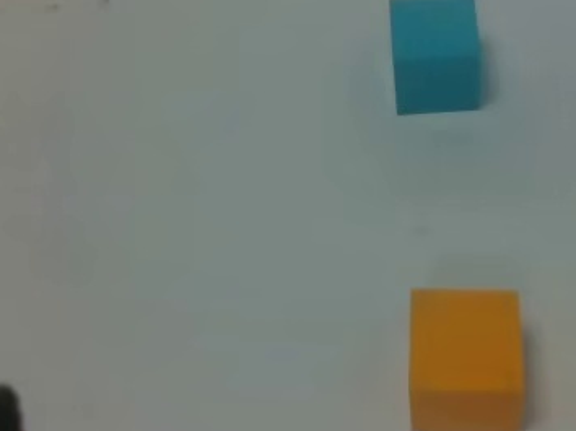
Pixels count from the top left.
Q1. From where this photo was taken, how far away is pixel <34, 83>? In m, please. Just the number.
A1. 0.495

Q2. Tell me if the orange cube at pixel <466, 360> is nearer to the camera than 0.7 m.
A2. Yes.

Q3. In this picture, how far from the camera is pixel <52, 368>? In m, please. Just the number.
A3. 0.398

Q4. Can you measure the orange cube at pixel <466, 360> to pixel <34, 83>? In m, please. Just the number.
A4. 0.265

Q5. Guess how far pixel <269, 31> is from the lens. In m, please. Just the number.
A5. 0.507

